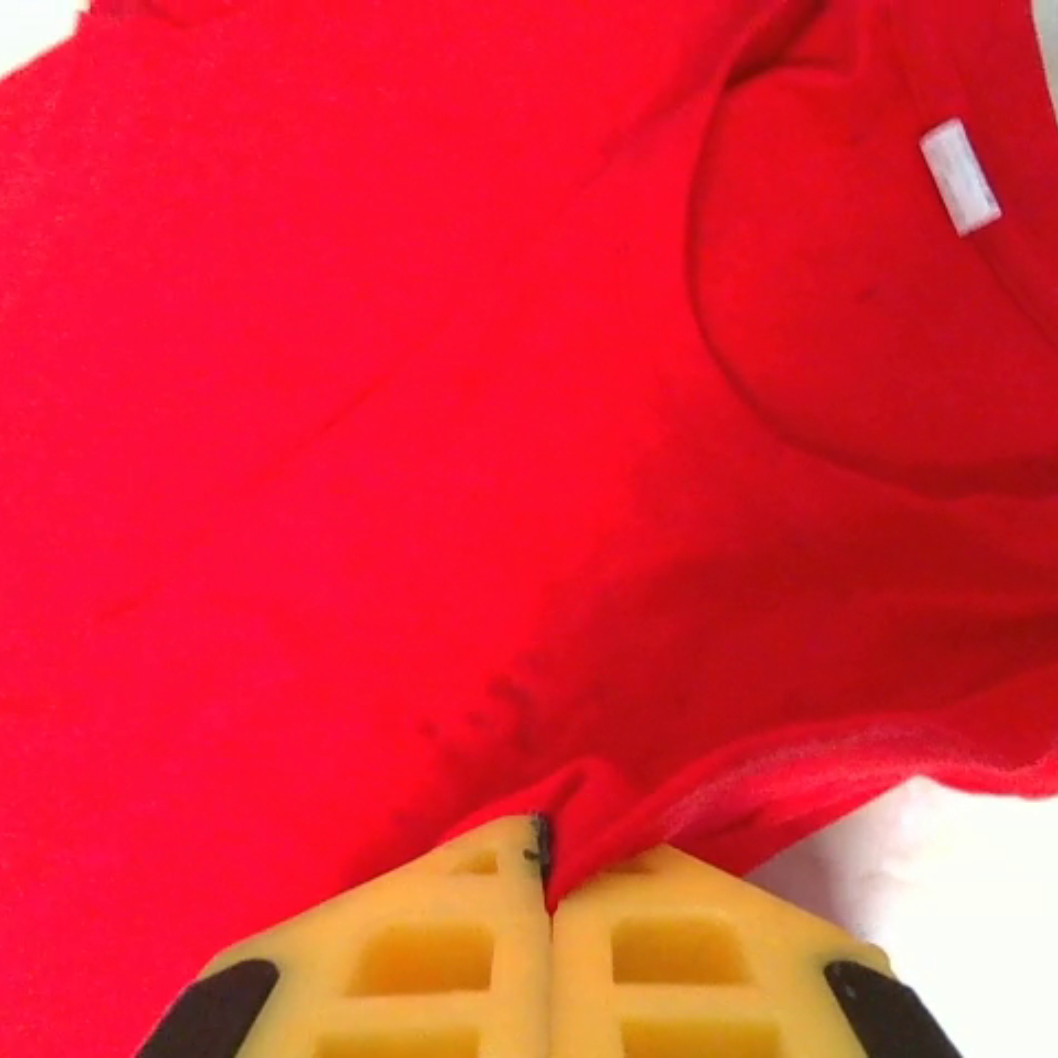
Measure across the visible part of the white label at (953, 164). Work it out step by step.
Actual span ≈ 2.7 cm
Edge pixels: (937, 128), (980, 225)
Span in pixels = √((980 − 937)² + (225 − 128)²) = 106 px
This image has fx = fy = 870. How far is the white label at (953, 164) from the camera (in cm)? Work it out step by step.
Distance = focal length × actual span ÷ span in pixels = 870 × 2.7 ÷ 106 = 22.2 cm
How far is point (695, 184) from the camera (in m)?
0.240
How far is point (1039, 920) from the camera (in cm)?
21.0
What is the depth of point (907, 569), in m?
0.219
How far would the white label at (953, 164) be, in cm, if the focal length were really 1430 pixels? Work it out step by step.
Distance = focal length × actual span ÷ span in pixels = 1430 × 2.7 ÷ 106 = 36.4 cm
